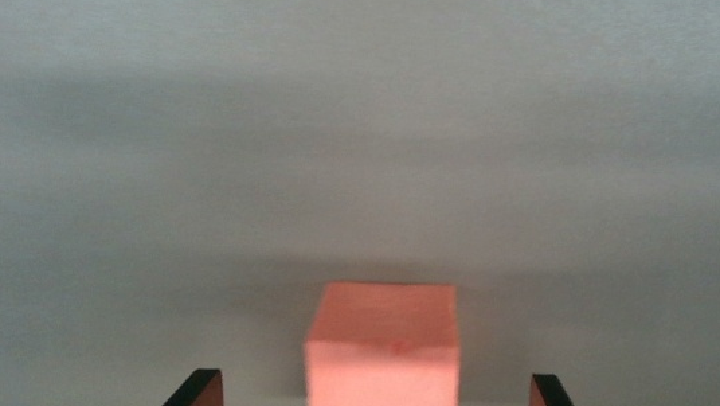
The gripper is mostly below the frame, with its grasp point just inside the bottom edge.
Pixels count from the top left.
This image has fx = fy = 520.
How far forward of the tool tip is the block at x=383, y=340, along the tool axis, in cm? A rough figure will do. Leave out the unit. 4
